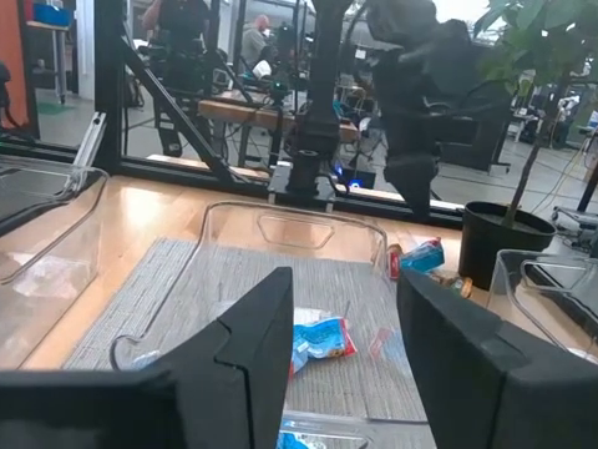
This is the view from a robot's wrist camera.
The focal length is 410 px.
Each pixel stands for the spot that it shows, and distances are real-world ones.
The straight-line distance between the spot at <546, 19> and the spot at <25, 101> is 371.3 centimetres.
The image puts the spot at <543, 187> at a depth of 430.0 centimetres.
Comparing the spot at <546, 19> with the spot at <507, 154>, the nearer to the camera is the spot at <546, 19>.
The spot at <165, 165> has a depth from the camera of 77.9 centimetres.
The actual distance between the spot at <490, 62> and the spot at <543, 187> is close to 456.9 centimetres.
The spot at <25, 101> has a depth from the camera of 314.9 centimetres.
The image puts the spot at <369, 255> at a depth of 59.8 centimetres.
